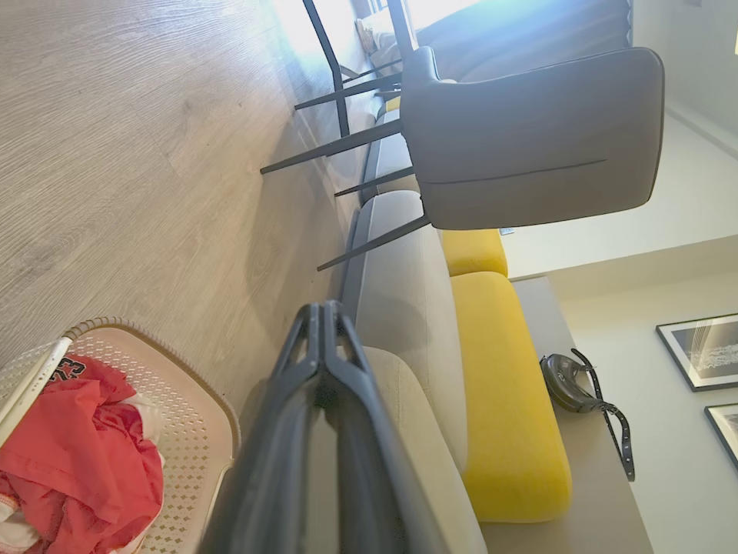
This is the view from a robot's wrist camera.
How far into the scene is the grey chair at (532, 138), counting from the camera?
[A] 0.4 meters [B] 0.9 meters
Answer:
[B]
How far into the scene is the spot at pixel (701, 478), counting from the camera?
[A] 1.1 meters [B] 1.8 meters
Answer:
[B]
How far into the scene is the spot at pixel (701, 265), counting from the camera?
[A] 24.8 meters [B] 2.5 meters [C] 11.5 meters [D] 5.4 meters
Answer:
[B]
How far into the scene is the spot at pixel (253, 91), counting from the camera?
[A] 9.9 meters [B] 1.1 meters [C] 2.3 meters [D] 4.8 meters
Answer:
[B]
